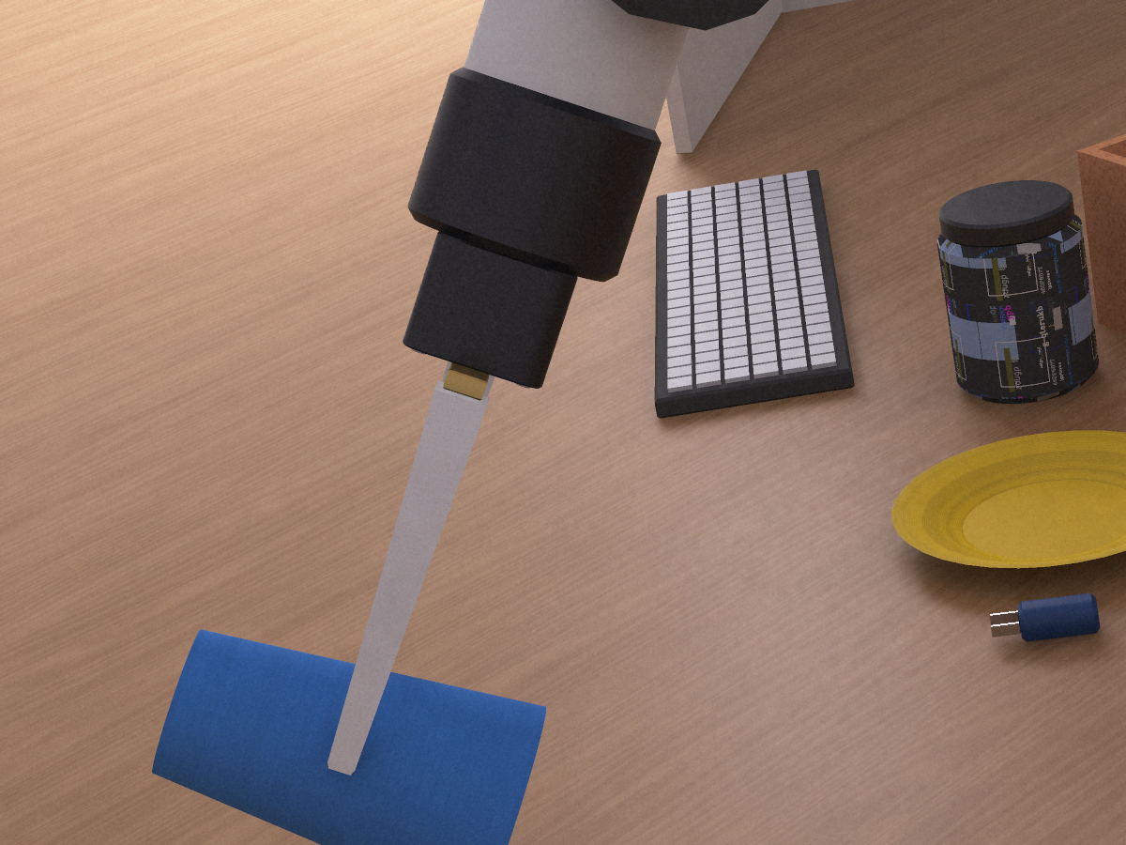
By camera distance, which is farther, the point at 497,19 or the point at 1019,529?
the point at 1019,529

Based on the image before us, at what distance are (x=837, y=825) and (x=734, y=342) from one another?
0.614 metres

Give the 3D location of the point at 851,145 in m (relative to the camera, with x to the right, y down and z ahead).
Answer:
(0.237, -0.227, 2.306)

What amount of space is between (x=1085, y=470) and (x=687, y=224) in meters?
0.583

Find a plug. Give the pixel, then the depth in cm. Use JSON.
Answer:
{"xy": [1049, 618], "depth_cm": 145.1}

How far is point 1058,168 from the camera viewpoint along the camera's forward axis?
215.4 cm

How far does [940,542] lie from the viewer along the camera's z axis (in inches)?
61.57

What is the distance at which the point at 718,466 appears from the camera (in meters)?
1.750

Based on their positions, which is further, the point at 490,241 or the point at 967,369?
the point at 967,369

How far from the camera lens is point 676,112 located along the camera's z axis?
2.350 meters

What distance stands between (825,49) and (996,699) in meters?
1.271

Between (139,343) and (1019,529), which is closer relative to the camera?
(1019,529)

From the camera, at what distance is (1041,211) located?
5.619 feet

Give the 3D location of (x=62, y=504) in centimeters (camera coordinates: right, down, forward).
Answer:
(-33.8, 5.5, 189.6)

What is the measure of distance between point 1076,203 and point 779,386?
1.217 ft

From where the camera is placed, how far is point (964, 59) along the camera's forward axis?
8.116 feet

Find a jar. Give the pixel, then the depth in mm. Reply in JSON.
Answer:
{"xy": [1017, 292], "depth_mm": 1716}

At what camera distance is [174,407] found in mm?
2031

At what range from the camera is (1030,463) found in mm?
1641
